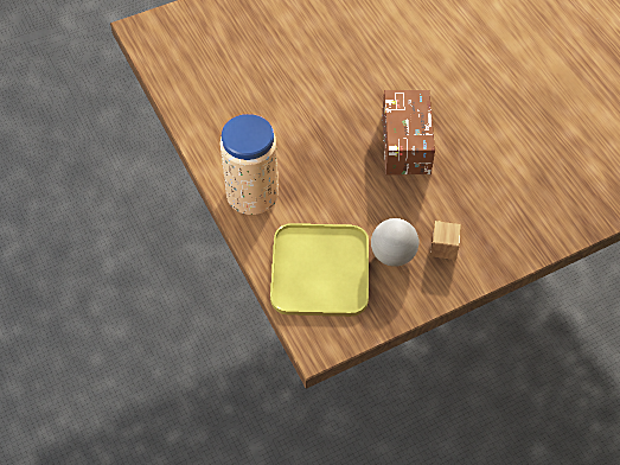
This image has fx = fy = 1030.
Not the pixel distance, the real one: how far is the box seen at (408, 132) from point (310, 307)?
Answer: 0.31 metres
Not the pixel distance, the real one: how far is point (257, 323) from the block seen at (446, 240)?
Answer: 0.74 metres
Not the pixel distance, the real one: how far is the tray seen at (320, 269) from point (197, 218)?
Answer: 0.83 metres
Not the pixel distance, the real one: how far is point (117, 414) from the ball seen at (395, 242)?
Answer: 0.83 metres
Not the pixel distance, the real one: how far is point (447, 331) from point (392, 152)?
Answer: 0.69 metres
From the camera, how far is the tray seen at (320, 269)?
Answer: 1.49 metres
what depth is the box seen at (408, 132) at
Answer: 1.55 metres
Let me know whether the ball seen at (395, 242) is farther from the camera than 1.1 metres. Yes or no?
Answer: yes
